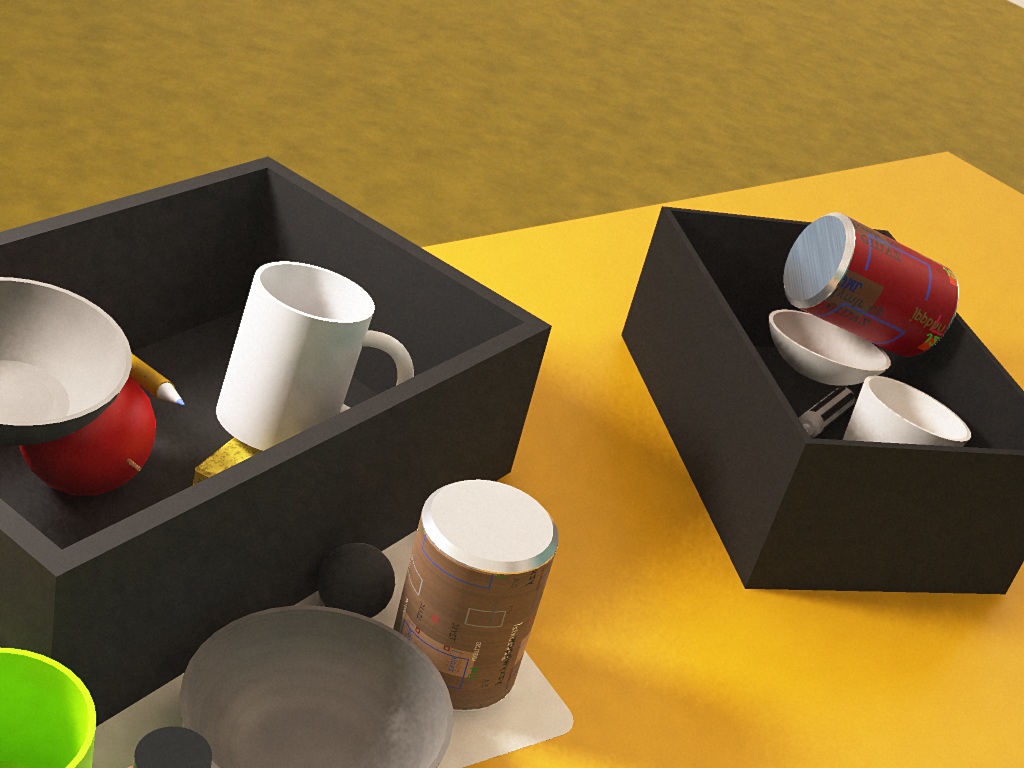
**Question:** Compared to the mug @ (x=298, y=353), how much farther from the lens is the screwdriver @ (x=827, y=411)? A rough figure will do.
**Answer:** 0.27 meters

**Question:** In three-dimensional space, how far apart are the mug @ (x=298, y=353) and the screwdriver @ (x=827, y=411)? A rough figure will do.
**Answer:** 0.46 meters

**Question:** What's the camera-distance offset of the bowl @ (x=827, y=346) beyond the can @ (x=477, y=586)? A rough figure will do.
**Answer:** 0.35 meters

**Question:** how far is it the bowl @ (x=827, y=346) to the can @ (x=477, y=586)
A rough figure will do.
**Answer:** 0.46 meters

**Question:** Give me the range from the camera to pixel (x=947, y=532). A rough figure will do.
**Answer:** 0.93 meters

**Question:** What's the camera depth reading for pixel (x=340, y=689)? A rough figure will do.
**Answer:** 0.76 meters

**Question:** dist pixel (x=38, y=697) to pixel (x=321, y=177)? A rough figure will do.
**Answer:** 2.13 meters

